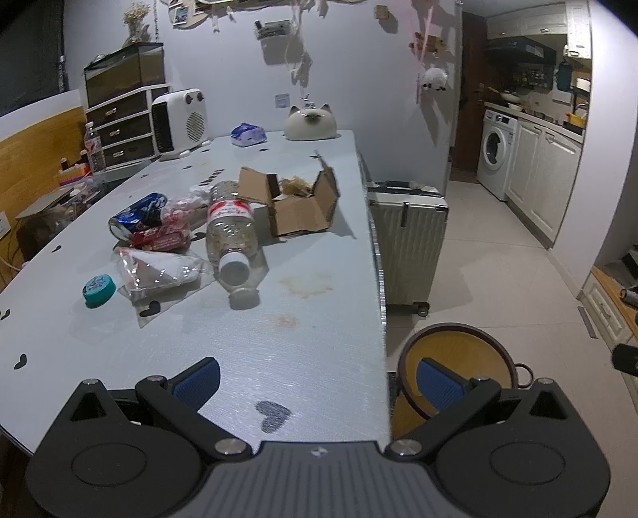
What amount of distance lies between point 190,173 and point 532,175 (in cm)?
238.2

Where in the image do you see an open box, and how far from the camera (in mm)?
[295, 199], 491 mm

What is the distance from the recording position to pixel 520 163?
6.341 feet

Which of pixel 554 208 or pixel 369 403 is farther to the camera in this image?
pixel 554 208

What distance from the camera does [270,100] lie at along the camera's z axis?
0.98 meters

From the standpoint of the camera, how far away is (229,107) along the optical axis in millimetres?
1001

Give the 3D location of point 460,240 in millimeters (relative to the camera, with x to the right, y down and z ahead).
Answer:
(945, -337, 1815)

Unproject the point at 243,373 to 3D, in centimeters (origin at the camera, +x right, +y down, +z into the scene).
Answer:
(-6.3, 6.9, 23.9)

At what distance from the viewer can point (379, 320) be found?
28.2 centimetres

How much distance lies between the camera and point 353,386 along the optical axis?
0.23 m

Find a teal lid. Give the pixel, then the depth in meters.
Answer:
[99, 290], 0.305 meters

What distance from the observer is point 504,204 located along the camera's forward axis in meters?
2.32

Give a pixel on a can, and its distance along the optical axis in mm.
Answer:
(138, 213), 400 mm

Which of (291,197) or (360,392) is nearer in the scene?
(360,392)

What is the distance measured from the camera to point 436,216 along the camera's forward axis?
3.276 feet

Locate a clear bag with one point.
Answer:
[156, 271]

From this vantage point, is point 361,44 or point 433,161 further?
point 433,161

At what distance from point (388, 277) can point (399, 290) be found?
0.297ft

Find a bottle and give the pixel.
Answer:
(231, 235)

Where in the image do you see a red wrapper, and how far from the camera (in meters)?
(162,239), 0.374 meters

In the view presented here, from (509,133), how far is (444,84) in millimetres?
1814

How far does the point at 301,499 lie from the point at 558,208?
2.29m

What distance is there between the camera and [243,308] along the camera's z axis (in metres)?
0.30
